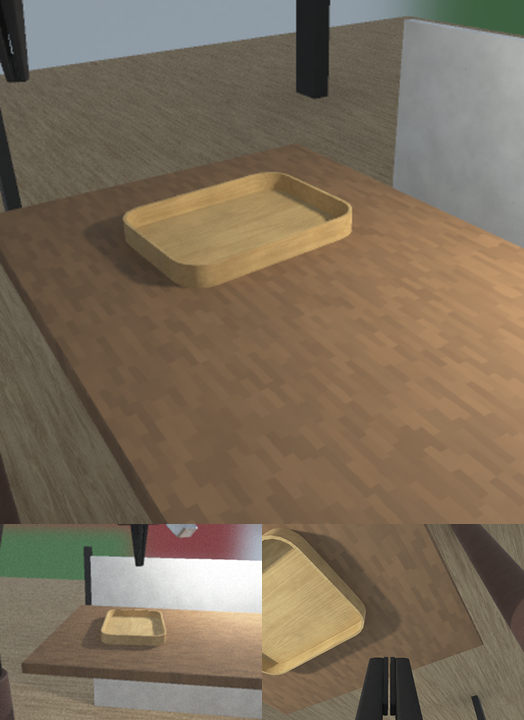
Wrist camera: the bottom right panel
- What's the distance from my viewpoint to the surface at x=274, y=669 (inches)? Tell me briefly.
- The surface at x=274, y=669 has a depth from the camera of 18.2 inches.
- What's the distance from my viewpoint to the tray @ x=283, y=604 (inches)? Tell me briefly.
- The tray @ x=283, y=604 has a depth from the camera of 15.0 inches.
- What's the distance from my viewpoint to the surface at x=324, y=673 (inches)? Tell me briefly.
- The surface at x=324, y=673 has a depth from the camera of 19.6 inches.
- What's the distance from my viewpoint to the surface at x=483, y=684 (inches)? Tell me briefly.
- The surface at x=483, y=684 has a depth from the camera of 65.4 inches.
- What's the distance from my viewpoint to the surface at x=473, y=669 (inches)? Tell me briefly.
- The surface at x=473, y=669 has a depth from the camera of 61.2 inches.
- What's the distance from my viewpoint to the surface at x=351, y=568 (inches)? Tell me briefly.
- The surface at x=351, y=568 has a depth from the camera of 13.4 inches.
